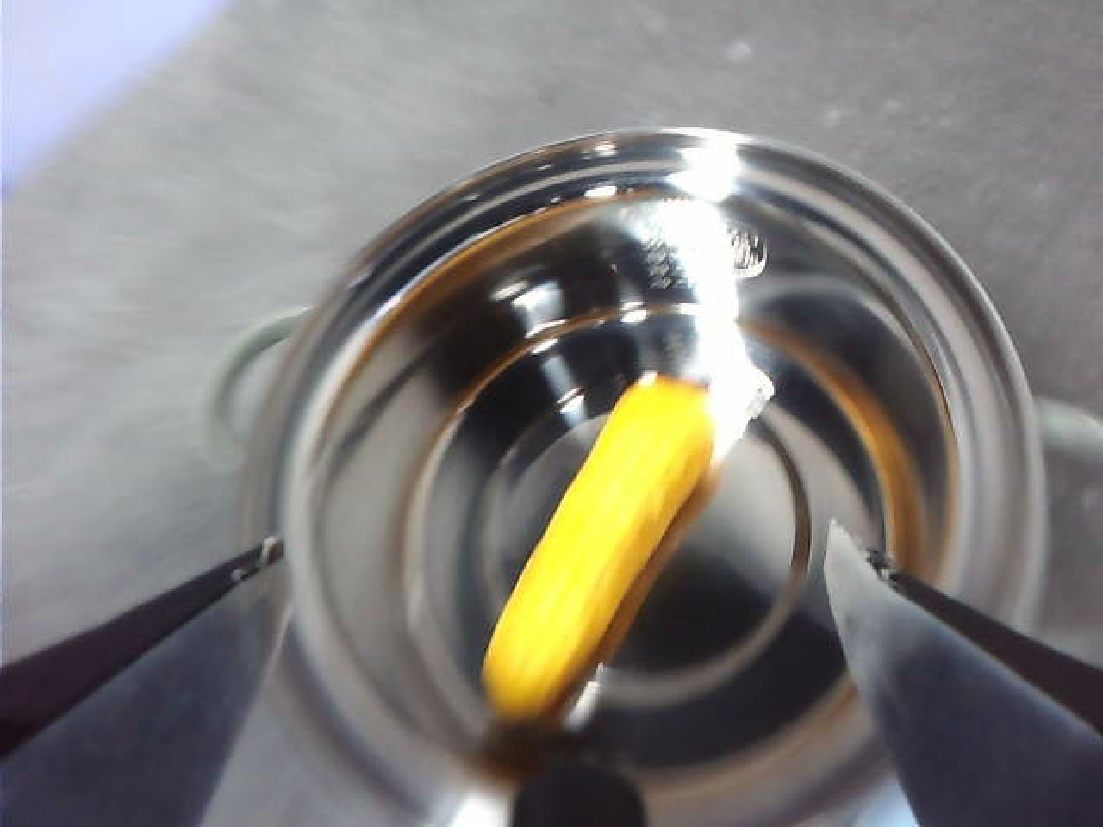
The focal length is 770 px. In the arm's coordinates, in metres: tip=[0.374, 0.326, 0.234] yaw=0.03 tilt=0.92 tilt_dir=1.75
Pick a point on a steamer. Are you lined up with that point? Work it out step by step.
Steamer: at (347, 345)
Going straight down, the gripper lands at: (652, 726)
Offset right in the image: about -0.100 m
Offset up in the image: about 0.123 m
Image right, in the arm's axes = (cos(yaw), sin(yaw)) = (cos(0.03), sin(0.03)) = (1.000, 0.030)
Image up, in the arm's axes = (-sin(yaw), cos(yaw)) = (-0.030, 1.000)
Move = offset right * image right + offset up * image up = -0.100 * (1.000, 0.030) + 0.123 * (-0.030, 1.000) = (-0.104, 0.120) m
New position = tip + move = (0.374, 0.326) + (-0.104, 0.120) = (0.270, 0.446) m
Distance to move = sqrt((-0.104)^2 + 0.120^2) = 0.159 m
Lined up (within 0.02 m)? 0.159 >= 0.02, so no
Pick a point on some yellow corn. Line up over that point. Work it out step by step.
Yellow corn: at (604, 536)
Going straight down, the gripper lands at: (652, 726)
Offset right in the image: about -0.008 m
Offset up in the image: about 0.050 m
Image right, in the arm's axes = (cos(yaw), sin(yaw)) = (cos(0.03), sin(0.03)) = (1.000, 0.030)
Image up, in the arm's axes = (-sin(yaw), cos(yaw)) = (-0.030, 1.000)
Move = offset right * image right + offset up * image up = -0.008 * (1.000, 0.030) + 0.050 * (-0.030, 1.000) = (-0.009, 0.050) m
New position = tip + move = (0.374, 0.326) + (-0.009, 0.050) = (0.365, 0.376) m
Distance to move = sqrt((-0.009)^2 + 0.050^2) = 0.051 m
Lined up to begin with (within 0.02 m)? 0.051 >= 0.02, so no
